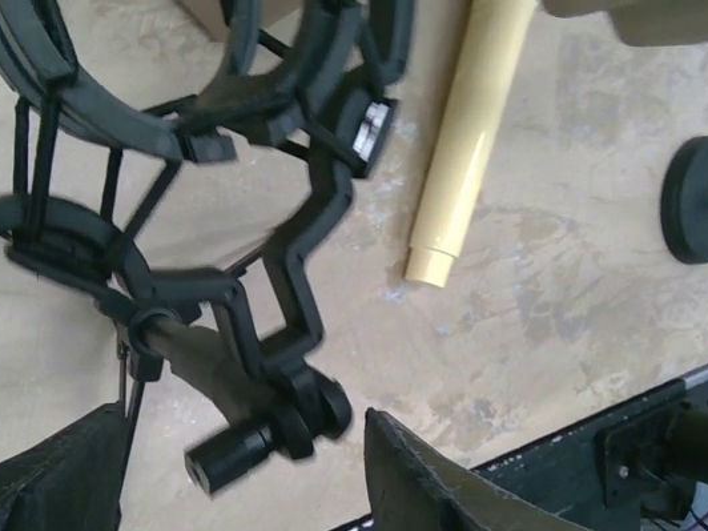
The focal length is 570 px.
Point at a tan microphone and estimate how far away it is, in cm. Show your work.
Position in the image: (493, 36)
Edge pixels: (439, 130), (492, 146)
Size in the image = √((492 - 439)² + (146 - 130)²) = 55 px
Actual size ≈ 3.3 cm
Distance = focal length · actual size / size in the image = 570 · 3.3 / 55 = 34.2 cm
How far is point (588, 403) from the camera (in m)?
0.469
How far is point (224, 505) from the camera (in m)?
0.330
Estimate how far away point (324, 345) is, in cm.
34.7
